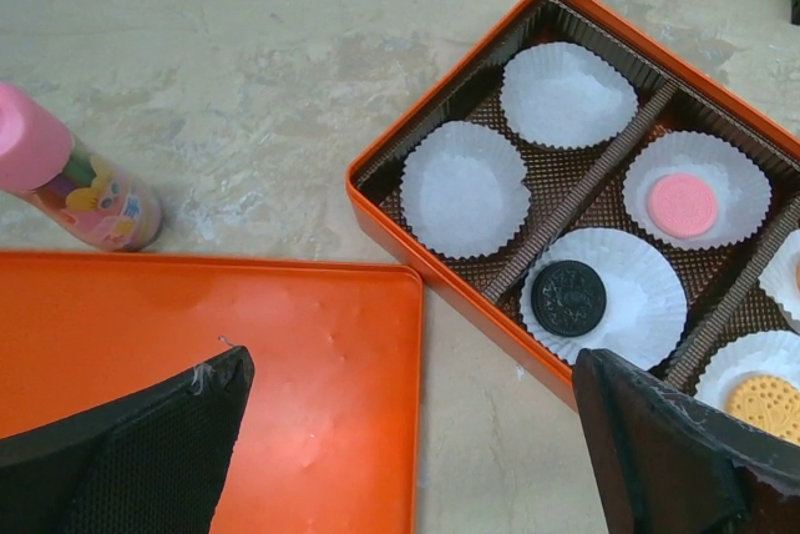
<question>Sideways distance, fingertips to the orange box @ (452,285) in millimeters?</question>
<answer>8 mm right</answer>
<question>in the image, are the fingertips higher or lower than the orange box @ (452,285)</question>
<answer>lower</answer>
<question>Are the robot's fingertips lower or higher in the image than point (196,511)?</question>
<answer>higher</answer>
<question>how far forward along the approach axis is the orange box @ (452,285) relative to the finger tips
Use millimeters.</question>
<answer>107 mm</answer>
